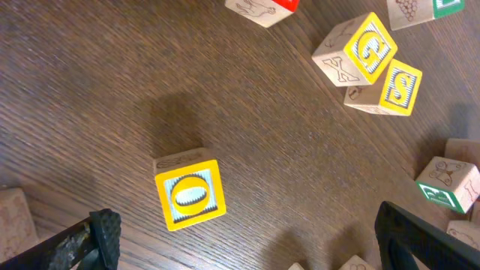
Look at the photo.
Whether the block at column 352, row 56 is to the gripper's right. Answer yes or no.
yes
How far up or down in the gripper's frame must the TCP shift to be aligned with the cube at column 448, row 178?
down 4.7 centimeters
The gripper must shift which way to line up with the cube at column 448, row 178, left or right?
right
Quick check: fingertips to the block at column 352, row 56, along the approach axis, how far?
around 7.6 centimeters
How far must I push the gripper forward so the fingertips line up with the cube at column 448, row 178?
around 9.2 centimeters
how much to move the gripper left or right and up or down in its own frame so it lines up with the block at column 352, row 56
right 6.6 centimeters, then up 5.2 centimeters
